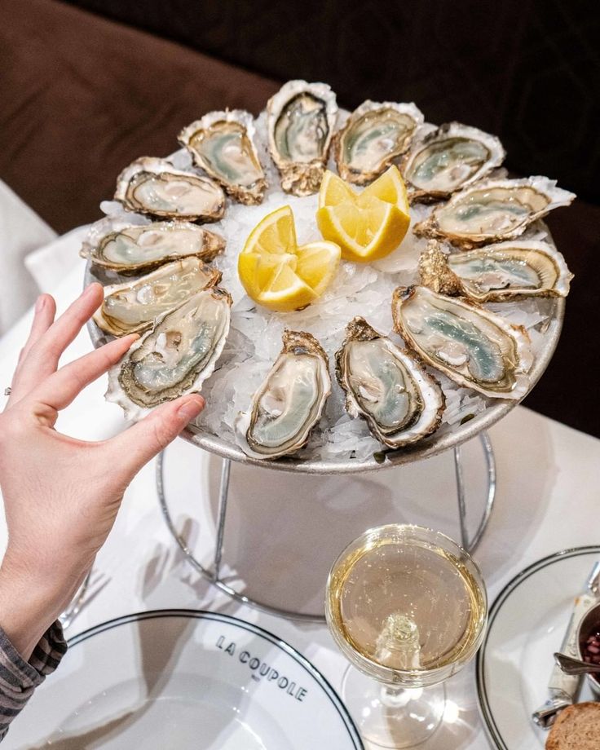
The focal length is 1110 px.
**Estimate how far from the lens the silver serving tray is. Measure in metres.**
0.721

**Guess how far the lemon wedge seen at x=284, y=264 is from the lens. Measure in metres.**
0.808

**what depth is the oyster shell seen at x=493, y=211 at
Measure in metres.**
0.884

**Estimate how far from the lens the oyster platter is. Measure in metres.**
0.816

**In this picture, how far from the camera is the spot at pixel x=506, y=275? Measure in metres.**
0.842

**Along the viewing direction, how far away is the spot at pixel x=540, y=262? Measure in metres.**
0.836

